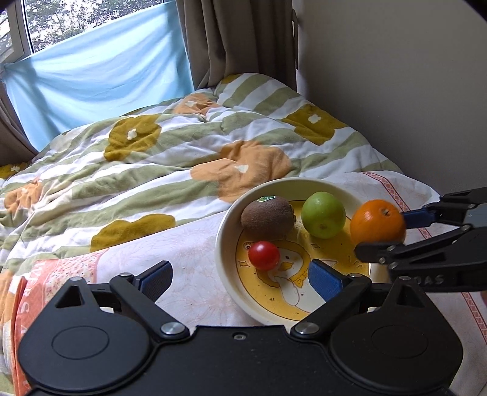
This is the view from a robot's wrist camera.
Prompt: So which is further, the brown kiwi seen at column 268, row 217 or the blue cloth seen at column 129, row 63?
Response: That's the blue cloth.

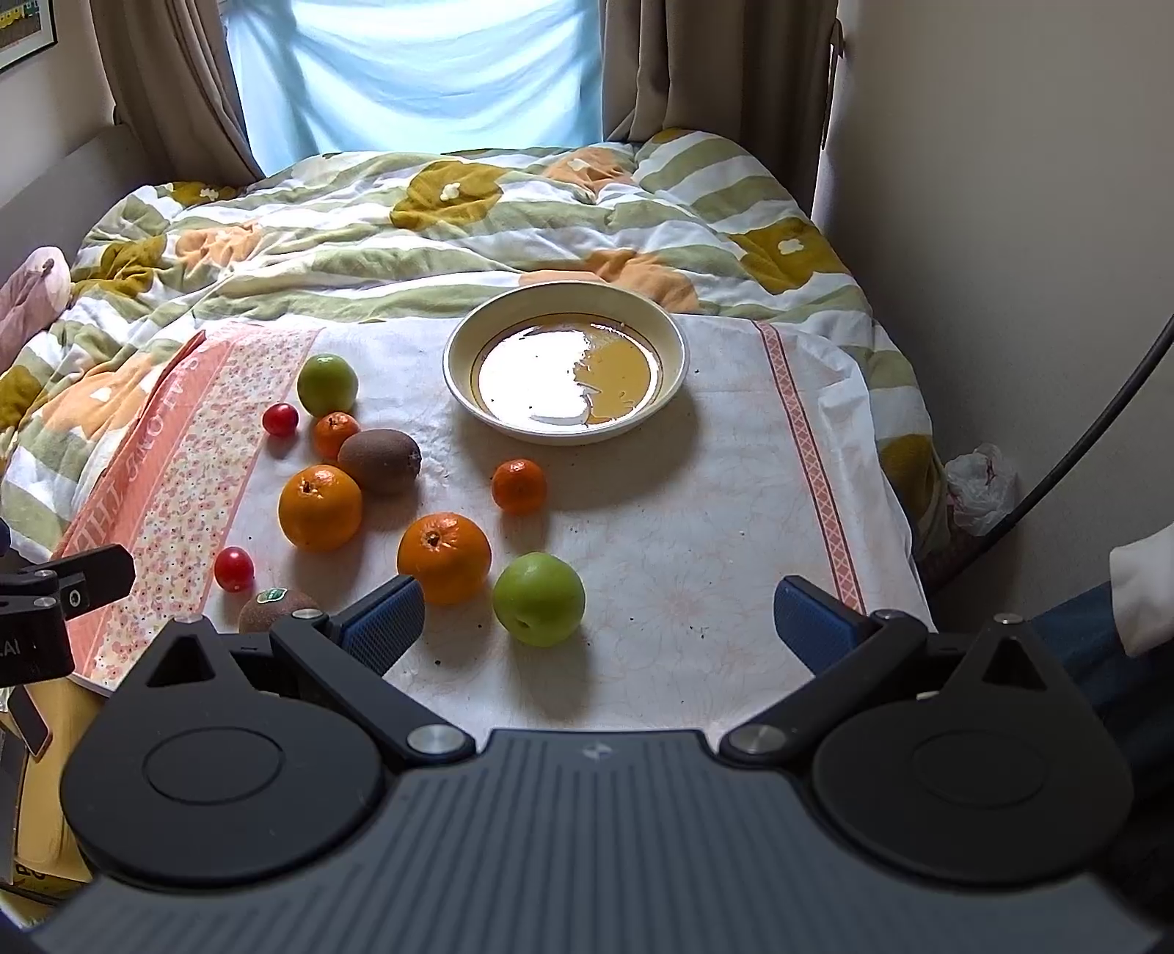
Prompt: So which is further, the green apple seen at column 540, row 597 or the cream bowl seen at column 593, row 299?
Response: That's the cream bowl.

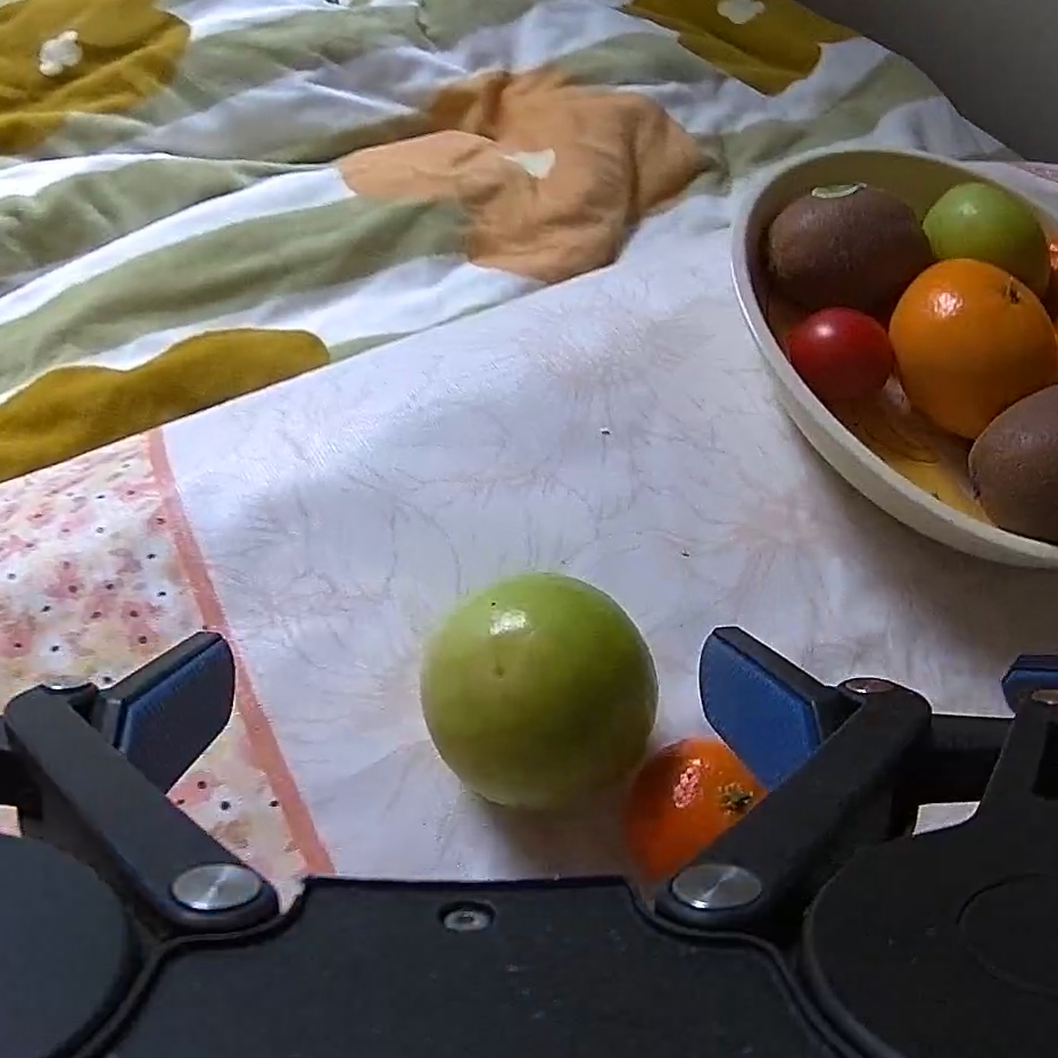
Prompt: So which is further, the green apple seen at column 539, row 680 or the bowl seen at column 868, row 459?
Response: That's the bowl.

